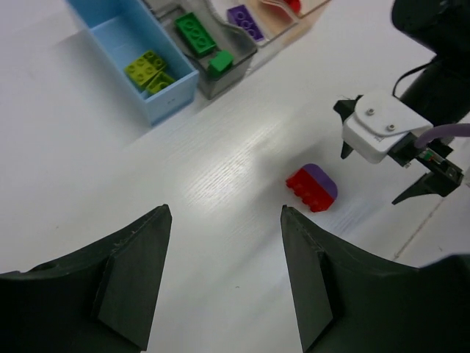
Prompt: What's the approach-axis offset to the purple lego at (245, 20) from the fingertips (m)? No need to be exact.
Response: 0.37

Prompt: So is the purple lego at (245, 20) left of the fingers, or right of them?
Response: right

